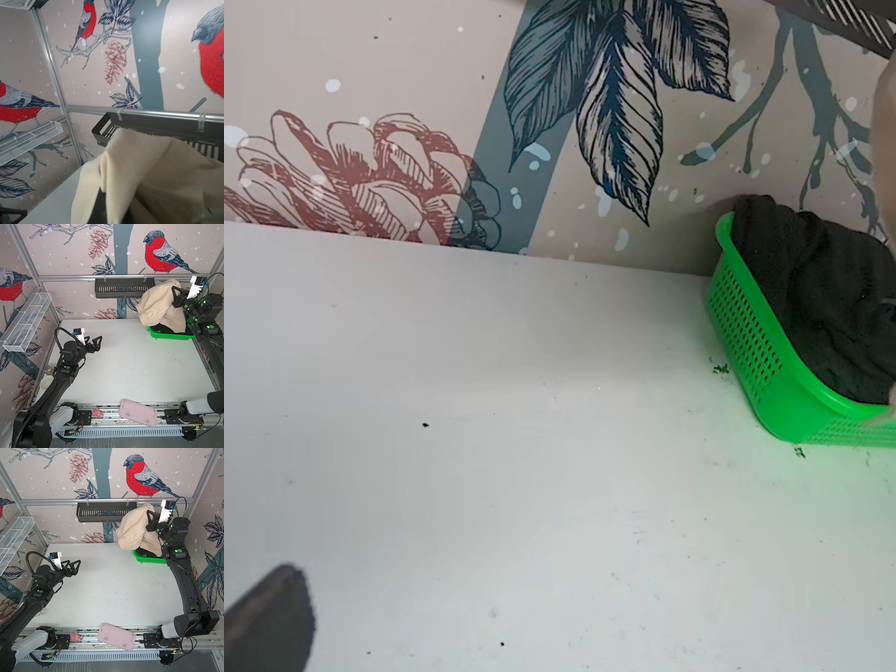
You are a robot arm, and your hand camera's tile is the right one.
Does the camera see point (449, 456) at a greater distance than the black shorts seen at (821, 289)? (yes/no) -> No
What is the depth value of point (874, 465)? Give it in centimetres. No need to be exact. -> 65
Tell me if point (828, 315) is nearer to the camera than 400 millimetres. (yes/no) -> No
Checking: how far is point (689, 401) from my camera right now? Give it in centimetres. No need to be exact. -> 59
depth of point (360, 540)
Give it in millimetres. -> 392
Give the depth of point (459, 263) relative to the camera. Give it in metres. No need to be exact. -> 0.59
